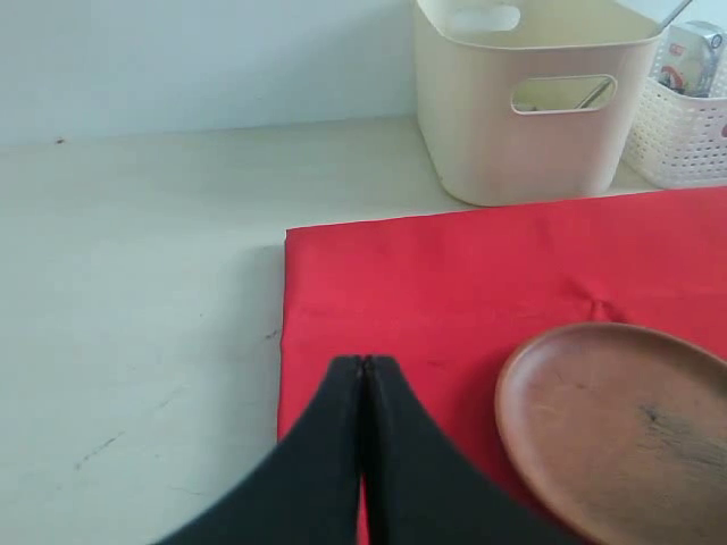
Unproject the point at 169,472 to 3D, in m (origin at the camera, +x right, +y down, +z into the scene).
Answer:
(-0.096, 0.113, 0.282)

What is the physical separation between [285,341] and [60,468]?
131 millimetres

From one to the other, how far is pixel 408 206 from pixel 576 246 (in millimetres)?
147

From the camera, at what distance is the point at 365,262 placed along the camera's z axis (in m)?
0.400

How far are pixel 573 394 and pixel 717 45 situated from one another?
441mm

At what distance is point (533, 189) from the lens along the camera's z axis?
0.473m

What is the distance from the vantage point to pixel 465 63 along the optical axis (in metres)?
0.419

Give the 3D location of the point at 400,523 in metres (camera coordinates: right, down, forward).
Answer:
(0.004, 0.030, 0.062)

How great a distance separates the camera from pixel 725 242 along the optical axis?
41.5cm

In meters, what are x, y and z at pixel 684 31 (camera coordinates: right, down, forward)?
(0.321, -0.215, 0.561)

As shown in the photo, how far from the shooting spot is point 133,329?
37.0cm

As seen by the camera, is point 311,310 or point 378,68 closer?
point 311,310

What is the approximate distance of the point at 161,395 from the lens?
1.060ft

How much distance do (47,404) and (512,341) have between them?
0.895ft

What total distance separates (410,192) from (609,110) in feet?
0.572

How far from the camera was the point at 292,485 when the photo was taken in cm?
7.0

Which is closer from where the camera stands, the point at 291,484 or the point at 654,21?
the point at 291,484

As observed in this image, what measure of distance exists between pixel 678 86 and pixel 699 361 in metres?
0.394

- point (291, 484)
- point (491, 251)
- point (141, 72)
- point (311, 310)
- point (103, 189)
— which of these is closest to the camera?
point (291, 484)

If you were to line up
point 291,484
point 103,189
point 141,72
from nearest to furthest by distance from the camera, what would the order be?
point 291,484
point 103,189
point 141,72

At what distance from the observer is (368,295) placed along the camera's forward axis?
1.221 feet

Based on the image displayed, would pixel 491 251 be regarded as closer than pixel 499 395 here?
No

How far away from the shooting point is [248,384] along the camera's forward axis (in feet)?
1.074
